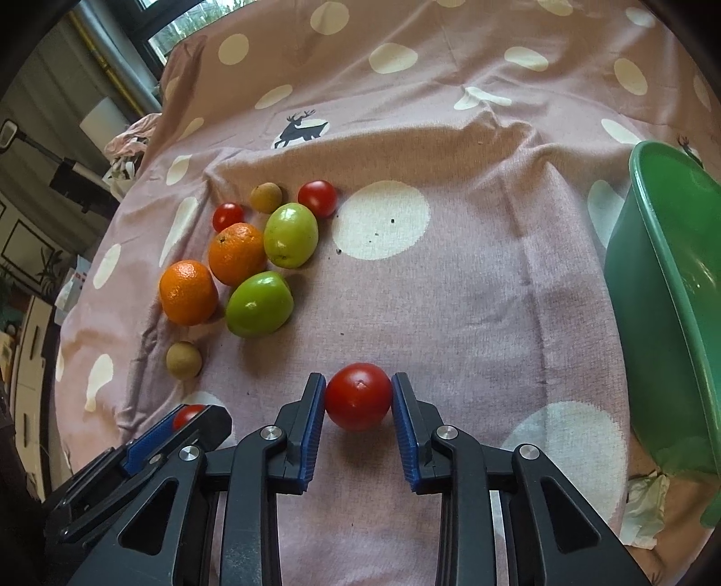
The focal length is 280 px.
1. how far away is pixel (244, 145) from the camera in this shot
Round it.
Looks like 27 centimetres.
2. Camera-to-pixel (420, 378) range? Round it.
I'd estimate 13 centimetres.
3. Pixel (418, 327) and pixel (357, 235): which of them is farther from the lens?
Farther: pixel (357, 235)
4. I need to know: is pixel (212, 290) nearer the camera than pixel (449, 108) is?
Yes
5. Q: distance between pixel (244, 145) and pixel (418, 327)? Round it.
About 30 centimetres, straight-line.
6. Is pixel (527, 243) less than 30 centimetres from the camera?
Yes
